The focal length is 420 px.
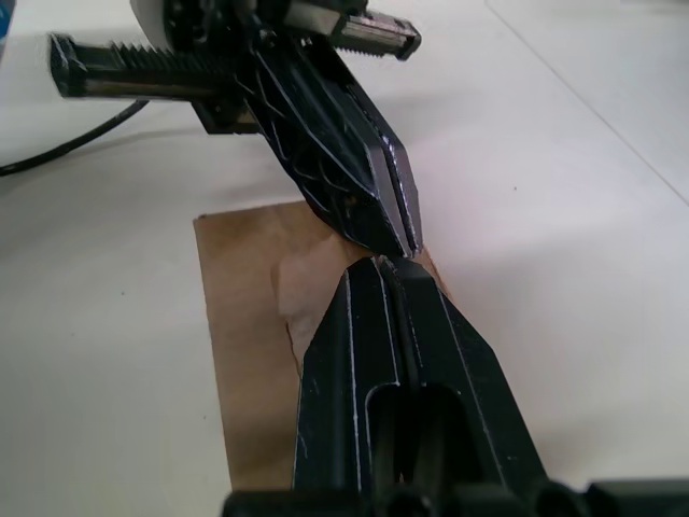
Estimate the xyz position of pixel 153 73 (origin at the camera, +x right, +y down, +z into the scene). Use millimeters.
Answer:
(-54, -51, 117)

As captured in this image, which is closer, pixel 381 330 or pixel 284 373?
pixel 381 330

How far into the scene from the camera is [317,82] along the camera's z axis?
0.12m

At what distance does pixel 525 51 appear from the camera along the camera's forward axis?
307 mm

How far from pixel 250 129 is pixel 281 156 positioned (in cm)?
2.9

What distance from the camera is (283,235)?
0.407ft

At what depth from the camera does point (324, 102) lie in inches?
4.46

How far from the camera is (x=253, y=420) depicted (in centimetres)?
10.2

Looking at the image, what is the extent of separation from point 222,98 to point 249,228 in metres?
0.04

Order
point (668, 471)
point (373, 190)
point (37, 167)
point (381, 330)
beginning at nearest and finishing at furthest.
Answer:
point (381, 330) → point (373, 190) → point (668, 471) → point (37, 167)

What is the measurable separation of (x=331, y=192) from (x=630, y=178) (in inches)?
8.36

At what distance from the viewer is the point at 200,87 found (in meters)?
0.12

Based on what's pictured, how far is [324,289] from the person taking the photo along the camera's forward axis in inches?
4.40

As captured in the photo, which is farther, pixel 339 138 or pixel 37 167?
pixel 37 167

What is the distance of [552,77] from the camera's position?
0.29 meters

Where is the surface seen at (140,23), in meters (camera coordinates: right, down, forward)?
(-0.064, -0.073, 0.131)

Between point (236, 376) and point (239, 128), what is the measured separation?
80 millimetres

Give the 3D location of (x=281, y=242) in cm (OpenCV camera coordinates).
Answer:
(-1.8, -0.4, 12.3)

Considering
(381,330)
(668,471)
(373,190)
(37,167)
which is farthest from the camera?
(37,167)

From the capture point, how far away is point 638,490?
4.7cm

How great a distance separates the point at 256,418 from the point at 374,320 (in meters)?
0.05

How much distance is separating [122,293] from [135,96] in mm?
82

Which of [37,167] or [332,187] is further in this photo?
[37,167]
